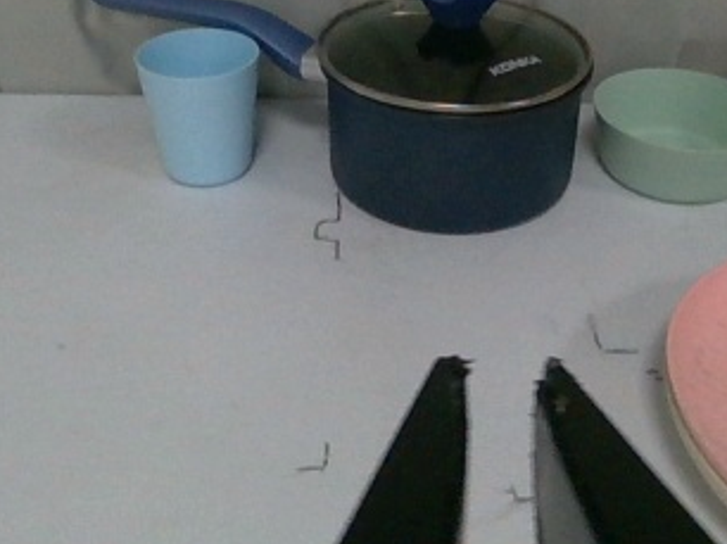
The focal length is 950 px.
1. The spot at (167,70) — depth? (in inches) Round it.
24 inches
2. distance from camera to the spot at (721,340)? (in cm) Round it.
47 centimetres
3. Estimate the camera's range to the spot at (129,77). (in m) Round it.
0.70 metres
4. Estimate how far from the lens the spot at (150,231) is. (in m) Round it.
0.58 metres
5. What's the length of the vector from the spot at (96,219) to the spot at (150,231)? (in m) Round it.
0.04 metres
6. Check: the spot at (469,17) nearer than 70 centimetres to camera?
Yes
